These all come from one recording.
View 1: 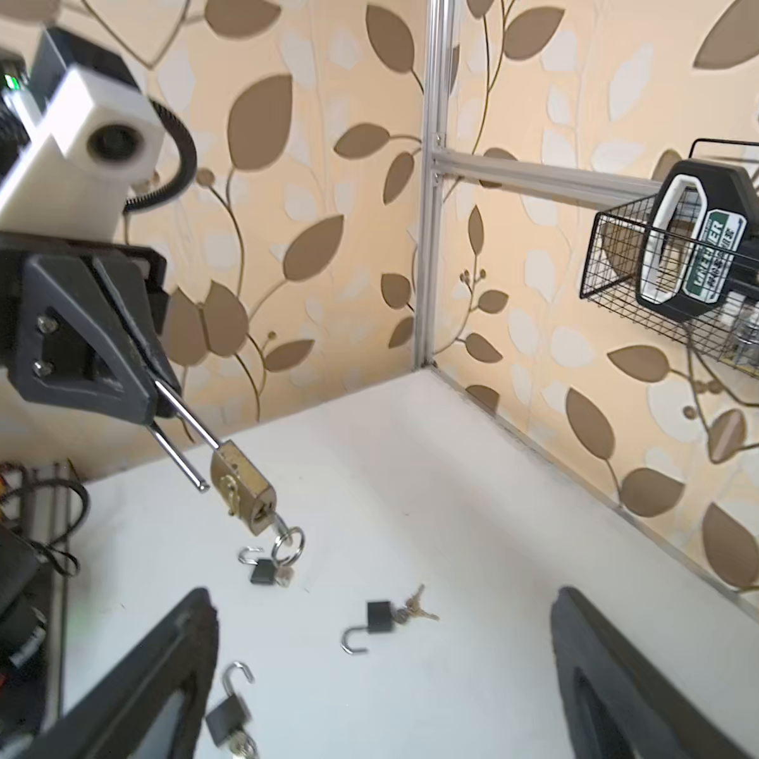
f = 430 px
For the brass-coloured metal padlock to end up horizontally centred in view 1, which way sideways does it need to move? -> right
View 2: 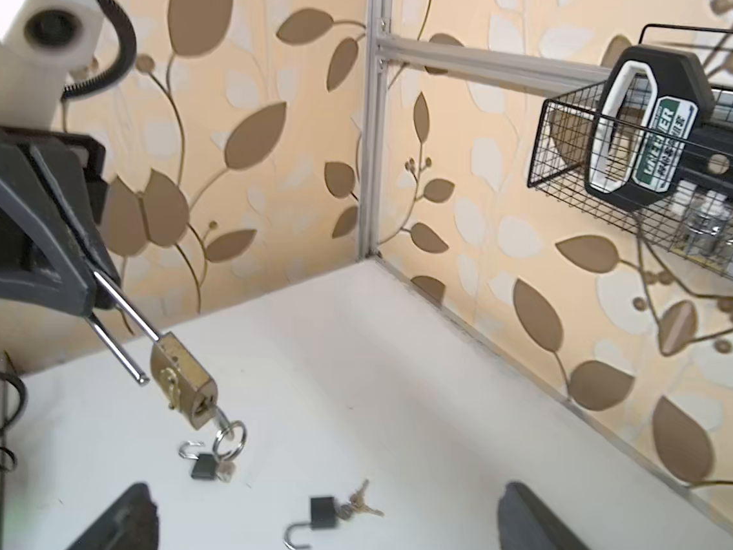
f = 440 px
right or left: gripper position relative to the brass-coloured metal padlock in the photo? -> right
